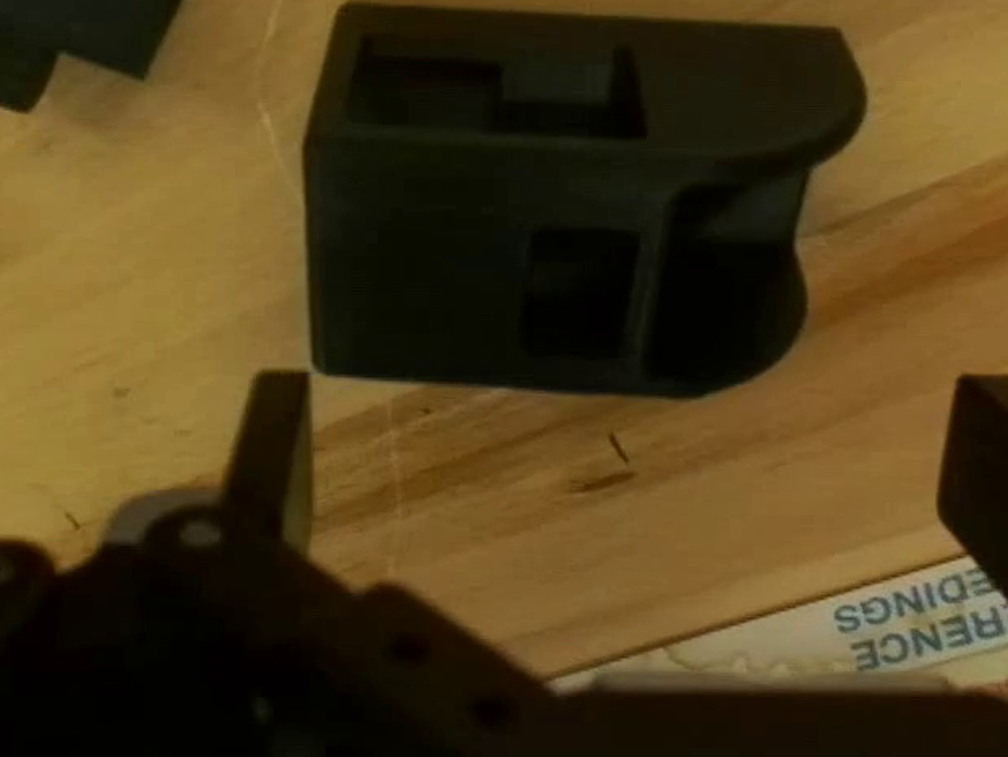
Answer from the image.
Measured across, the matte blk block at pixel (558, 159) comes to seven centimetres.
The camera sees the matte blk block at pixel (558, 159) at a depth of sixteen centimetres.
